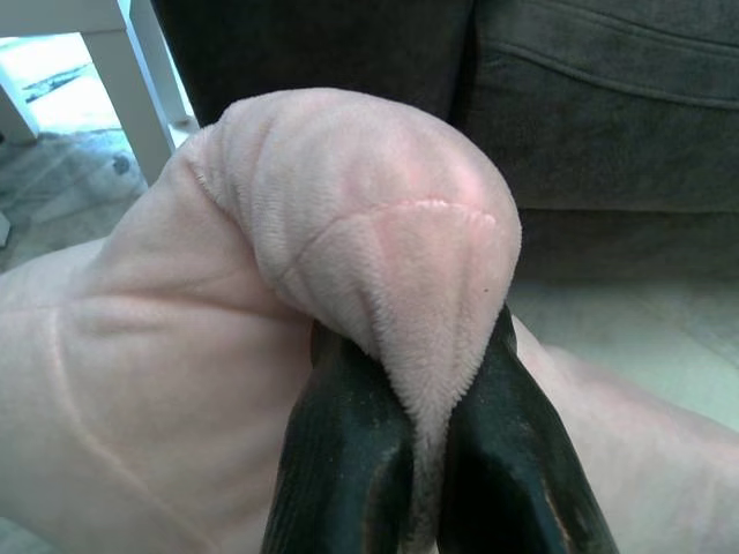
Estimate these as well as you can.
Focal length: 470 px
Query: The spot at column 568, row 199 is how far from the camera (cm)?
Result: 44.5
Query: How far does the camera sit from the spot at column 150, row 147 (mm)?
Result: 697
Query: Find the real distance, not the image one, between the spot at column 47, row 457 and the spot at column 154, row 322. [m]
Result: 0.049
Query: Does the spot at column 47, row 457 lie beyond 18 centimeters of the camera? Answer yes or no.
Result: No.
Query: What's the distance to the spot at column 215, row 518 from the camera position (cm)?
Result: 11.5
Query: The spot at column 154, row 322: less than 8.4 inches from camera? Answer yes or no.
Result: Yes.
